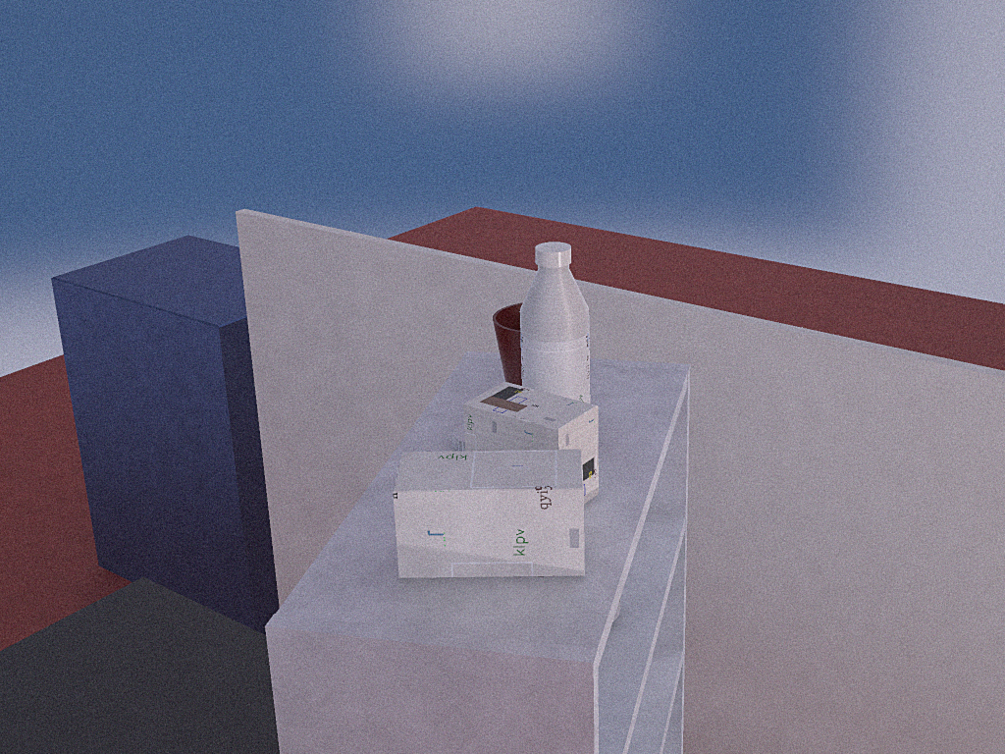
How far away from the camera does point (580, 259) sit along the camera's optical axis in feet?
21.236

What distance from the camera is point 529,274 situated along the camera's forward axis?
198.5 cm

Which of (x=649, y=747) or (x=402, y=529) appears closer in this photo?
(x=402, y=529)

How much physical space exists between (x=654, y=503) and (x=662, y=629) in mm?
153

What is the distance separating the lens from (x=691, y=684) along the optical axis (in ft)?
6.685

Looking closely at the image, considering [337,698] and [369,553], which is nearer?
[337,698]

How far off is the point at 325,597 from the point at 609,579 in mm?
206

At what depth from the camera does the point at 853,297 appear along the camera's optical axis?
5852 millimetres

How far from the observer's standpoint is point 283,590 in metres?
2.627

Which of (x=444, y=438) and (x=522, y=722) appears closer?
(x=522, y=722)

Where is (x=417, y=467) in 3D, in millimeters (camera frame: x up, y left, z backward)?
(-67, 63, -1023)

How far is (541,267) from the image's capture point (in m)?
1.149

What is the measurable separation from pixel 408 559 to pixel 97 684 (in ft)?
4.023

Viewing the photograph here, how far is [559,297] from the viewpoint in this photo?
1.145m

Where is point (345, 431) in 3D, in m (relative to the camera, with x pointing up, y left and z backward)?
(-0.093, 0.267, -2.356)

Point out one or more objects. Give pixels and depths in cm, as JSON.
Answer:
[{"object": "bottle", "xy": [555, 328], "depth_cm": 114.7}]

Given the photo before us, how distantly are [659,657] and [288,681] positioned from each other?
0.604 metres

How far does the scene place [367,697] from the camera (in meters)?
0.965
